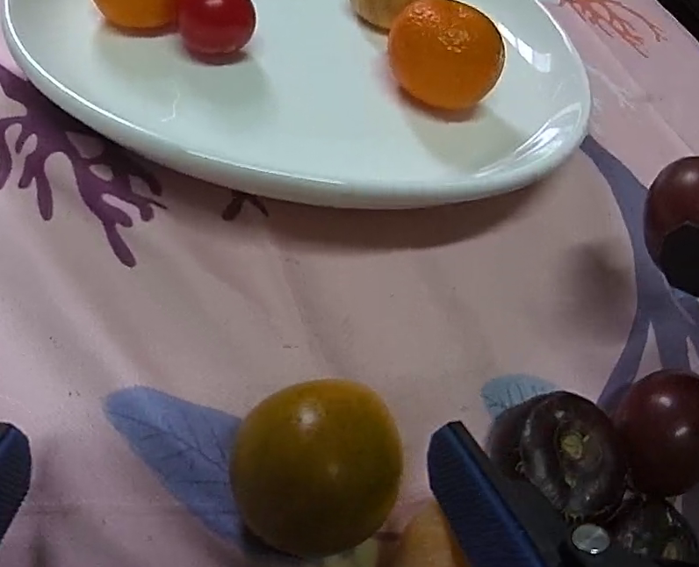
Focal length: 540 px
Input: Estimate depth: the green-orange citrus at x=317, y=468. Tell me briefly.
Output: Around 4.1 in.
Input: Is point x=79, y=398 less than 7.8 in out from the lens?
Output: Yes
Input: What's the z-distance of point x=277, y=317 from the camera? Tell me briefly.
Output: Roughly 5.9 in.
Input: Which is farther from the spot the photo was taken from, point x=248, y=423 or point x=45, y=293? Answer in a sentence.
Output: The more distant is point x=45, y=293.
